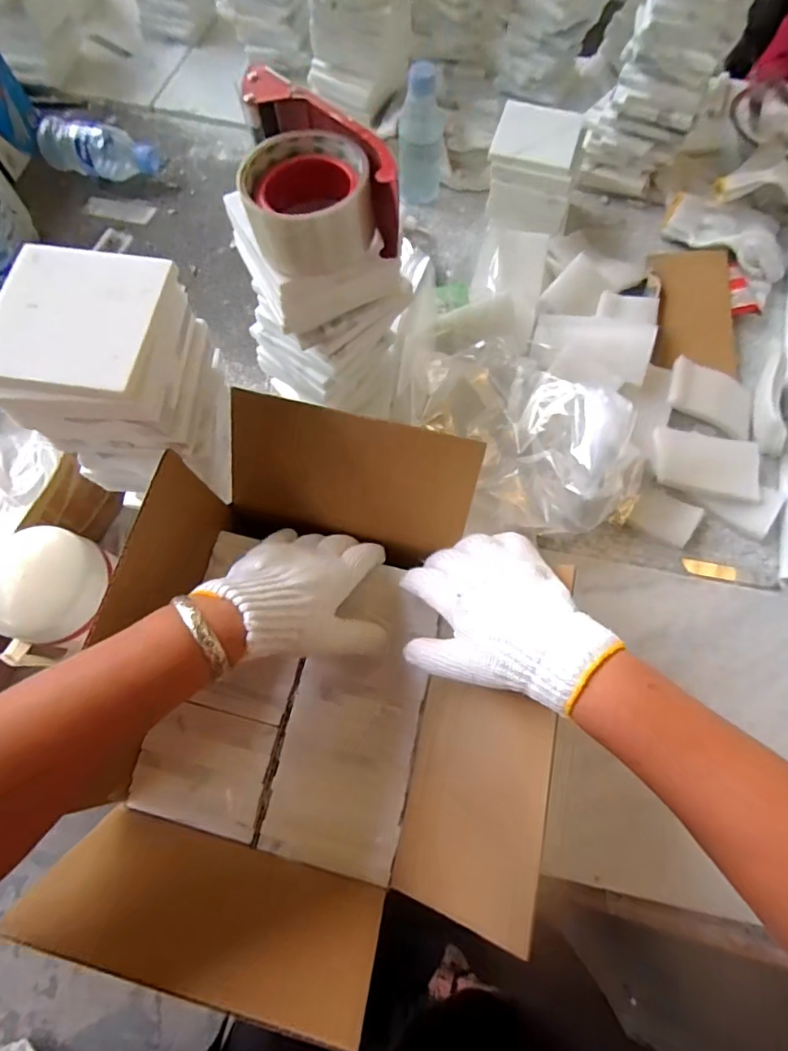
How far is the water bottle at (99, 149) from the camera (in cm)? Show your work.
Edge pixels: (36, 136), (162, 164)
Physical size: about 18.2 cm
Apparent size = sqrt((162 - 36)^2 + (164 - 136)^2) = 129 px
Focal length: about 520 px
Depth = focal length * physical size / apparent size = 520 * 18.2 / 129 = 73.4 cm
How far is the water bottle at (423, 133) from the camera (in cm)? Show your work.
Edge pixels: (420, 61), (420, 205)
Physical size: about 18.9 cm
Apparent size = 205 - 61 = 144 px
Depth = focal length * physical size / apparent size = 520 * 18.9 / 144 = 68.2 cm
